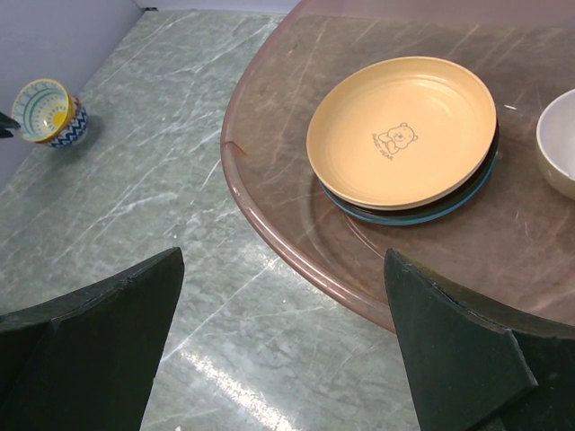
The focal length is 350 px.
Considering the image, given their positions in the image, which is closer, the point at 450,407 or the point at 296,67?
the point at 450,407

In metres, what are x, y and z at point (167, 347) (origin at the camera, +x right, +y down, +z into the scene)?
(-0.157, 0.165, 0.434)

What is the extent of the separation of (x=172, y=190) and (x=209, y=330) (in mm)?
237

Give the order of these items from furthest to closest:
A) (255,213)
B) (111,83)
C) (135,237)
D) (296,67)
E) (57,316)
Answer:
(111,83), (296,67), (135,237), (255,213), (57,316)

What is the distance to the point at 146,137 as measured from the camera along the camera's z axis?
639 mm

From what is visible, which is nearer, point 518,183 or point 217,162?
point 518,183

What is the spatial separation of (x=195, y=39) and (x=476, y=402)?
805mm

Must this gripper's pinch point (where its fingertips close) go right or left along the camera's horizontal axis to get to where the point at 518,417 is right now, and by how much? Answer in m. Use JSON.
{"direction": "right", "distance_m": 0.047}

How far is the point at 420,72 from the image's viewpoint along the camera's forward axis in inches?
16.24

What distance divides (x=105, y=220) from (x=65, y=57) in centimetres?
48.2

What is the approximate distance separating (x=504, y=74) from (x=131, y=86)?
2.241 feet

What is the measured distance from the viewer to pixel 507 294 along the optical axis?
0.33 m

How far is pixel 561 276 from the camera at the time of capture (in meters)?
0.32

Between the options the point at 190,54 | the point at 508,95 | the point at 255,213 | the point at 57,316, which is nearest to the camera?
the point at 57,316

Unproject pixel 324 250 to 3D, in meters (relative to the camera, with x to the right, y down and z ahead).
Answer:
(0.036, 0.044, 0.416)

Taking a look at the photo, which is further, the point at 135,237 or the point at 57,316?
the point at 135,237

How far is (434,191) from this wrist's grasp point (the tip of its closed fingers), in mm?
246

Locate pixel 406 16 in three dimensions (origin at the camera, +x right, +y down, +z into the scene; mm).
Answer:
(171, -301, 534)

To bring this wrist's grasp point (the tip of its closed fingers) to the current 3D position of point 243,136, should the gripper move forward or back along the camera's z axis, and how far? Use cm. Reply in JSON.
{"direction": "forward", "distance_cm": 18.6}

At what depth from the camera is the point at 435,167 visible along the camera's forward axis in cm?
36.7

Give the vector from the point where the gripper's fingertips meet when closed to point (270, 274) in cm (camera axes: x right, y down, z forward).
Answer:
(-2.3, 5.5, 27.9)

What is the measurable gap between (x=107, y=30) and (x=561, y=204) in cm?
99.4

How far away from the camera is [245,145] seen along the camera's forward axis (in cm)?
33.4

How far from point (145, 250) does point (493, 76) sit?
1.724 feet

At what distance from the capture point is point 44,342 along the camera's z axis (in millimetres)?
69

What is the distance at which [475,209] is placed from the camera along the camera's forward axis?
0.37 metres

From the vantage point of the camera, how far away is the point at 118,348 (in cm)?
9.6
